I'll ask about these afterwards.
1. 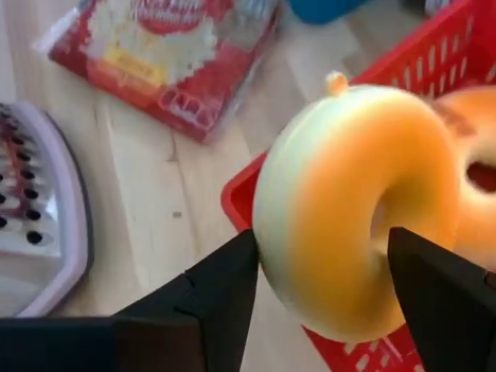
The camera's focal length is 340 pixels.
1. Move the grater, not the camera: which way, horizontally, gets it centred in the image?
right
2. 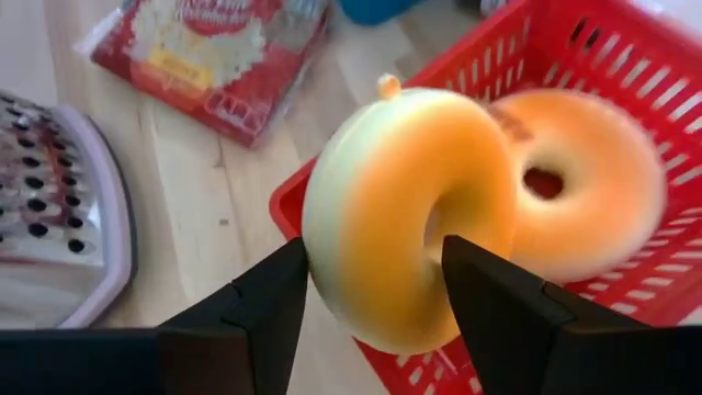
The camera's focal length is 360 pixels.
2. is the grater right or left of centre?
left
